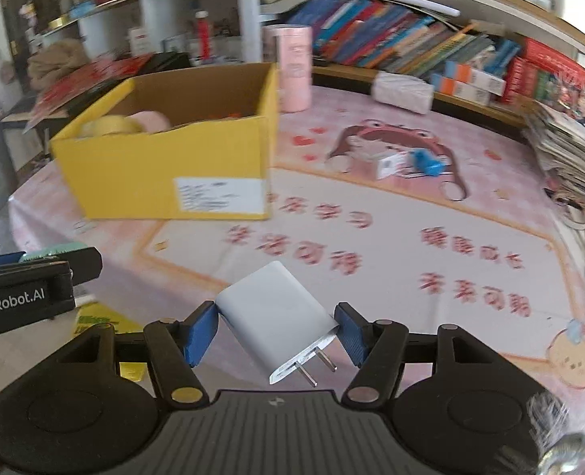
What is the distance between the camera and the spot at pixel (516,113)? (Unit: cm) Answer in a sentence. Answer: From where the picture was taken, the spot at pixel (516,113) is about 52.8 cm away.
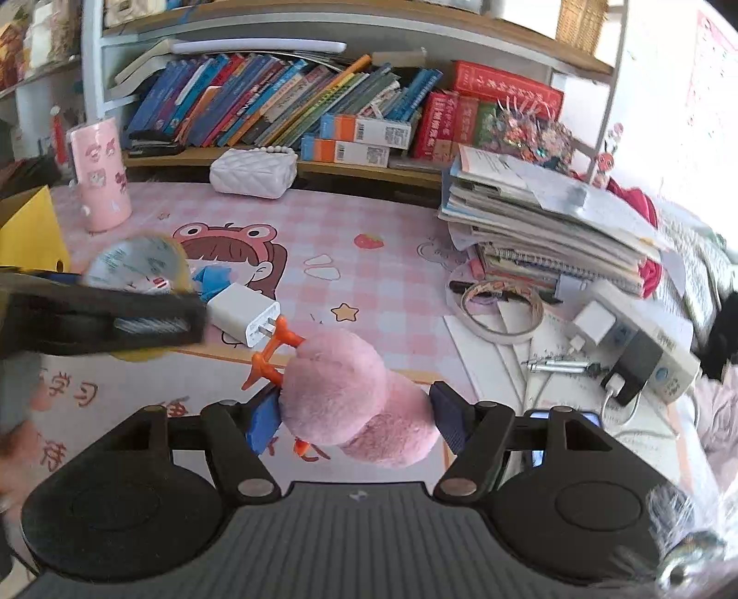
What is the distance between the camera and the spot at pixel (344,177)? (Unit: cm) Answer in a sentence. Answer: From where the picture was taken, the spot at pixel (344,177) is about 54.6 cm away.
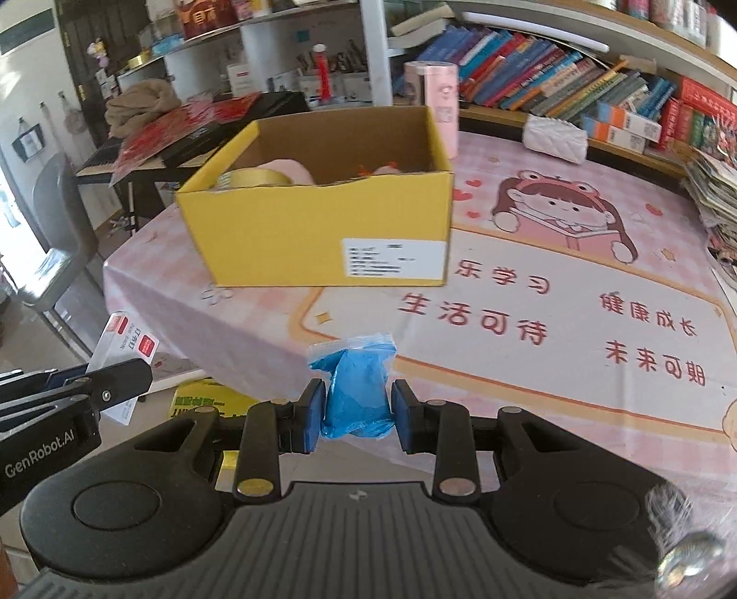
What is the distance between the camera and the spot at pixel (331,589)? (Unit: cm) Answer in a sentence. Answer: From where the picture was taken, the spot at pixel (331,589) is about 3.5 cm away.
